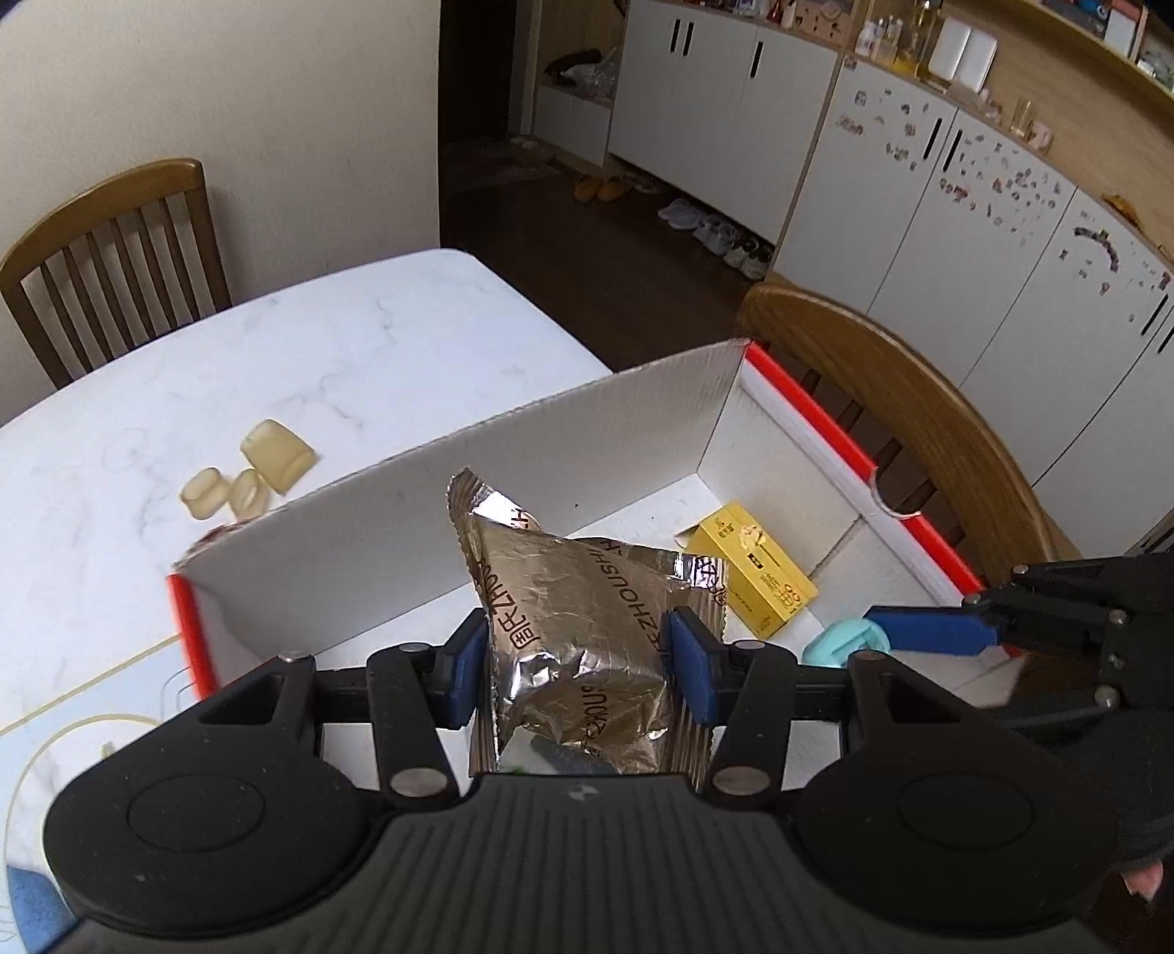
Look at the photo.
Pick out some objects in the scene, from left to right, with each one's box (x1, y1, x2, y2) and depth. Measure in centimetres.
- white cardboard box: [172, 341, 1017, 704], 22.3 cm
- beige plastic cap: [179, 467, 230, 520], 28.3 cm
- beige plastic cap: [240, 419, 317, 495], 30.4 cm
- shoe: [573, 175, 604, 204], 224.2 cm
- shoe: [596, 178, 632, 203], 225.9 cm
- white cabinet: [608, 0, 690, 172], 173.0 cm
- small yellow box: [680, 503, 817, 640], 26.8 cm
- shoe: [693, 214, 723, 244], 205.6 cm
- white cabinet: [696, 27, 836, 243], 165.1 cm
- shoe: [705, 222, 742, 257], 200.7 cm
- shoe: [723, 236, 758, 269], 195.1 cm
- wooden chair: [738, 283, 1057, 585], 36.8 cm
- shoe: [739, 245, 770, 282], 192.3 cm
- white cabinet: [775, 59, 956, 312], 124.5 cm
- white cabinet: [869, 112, 1074, 384], 108.9 cm

